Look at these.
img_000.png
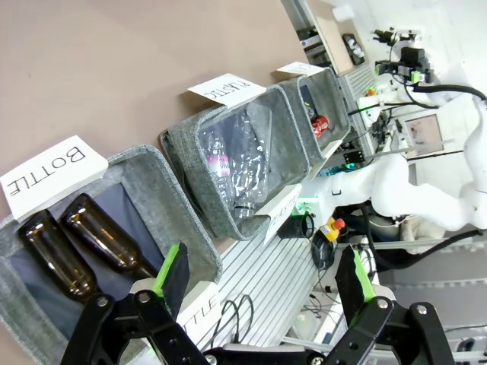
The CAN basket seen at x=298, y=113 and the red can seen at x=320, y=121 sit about 19.4 centimeters from each other.
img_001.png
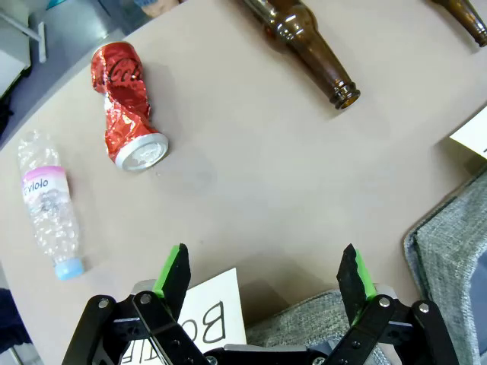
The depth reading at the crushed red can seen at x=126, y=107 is 22.1 centimeters.
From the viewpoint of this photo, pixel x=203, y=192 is 25.2 centimeters away.
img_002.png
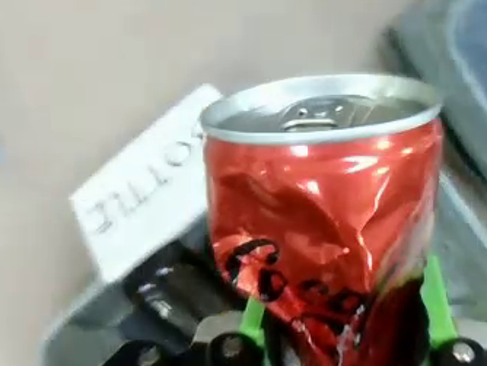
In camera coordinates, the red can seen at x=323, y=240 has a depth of 10.3 centimeters.
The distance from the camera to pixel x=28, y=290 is 38.6 centimeters.
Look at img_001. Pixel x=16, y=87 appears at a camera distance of 158.5 centimeters.
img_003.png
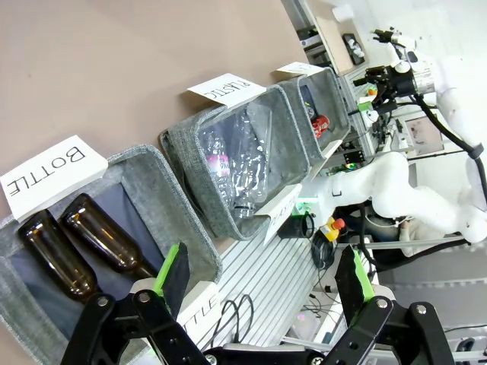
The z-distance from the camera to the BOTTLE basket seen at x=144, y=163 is 37.6 centimeters.
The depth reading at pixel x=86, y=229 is 31.2 centimeters.
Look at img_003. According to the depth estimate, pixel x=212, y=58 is 57.5 centimeters from the camera.
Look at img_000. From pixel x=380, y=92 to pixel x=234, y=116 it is 197.8 centimeters.
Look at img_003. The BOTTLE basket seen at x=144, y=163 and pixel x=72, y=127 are 12.8 centimeters apart.
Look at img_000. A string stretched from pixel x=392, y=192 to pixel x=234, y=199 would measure 48.6 centimeters.
